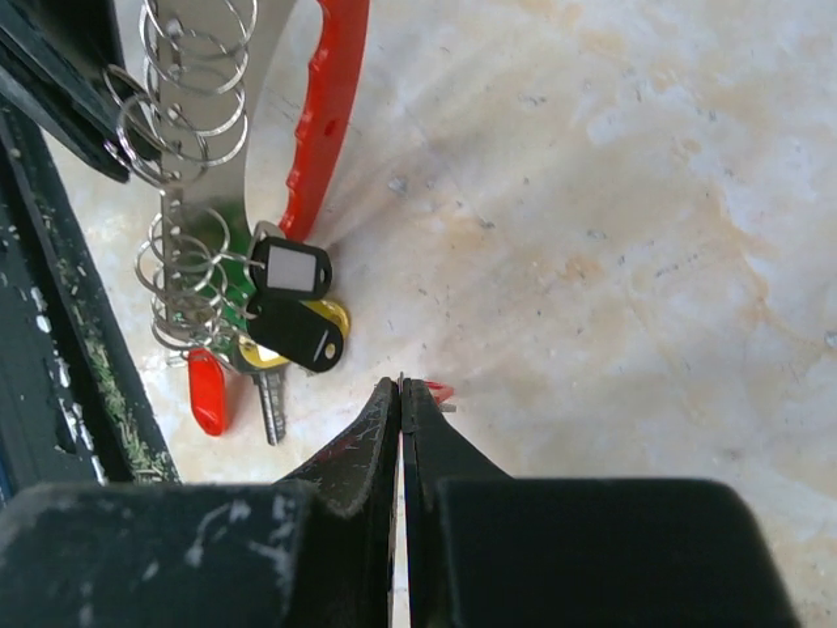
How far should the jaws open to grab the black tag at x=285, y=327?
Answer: 0.021 meters
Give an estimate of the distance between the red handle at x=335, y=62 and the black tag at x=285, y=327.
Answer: 0.094 meters
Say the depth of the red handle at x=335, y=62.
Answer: 0.160 meters
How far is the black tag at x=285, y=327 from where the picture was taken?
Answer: 0.195 meters
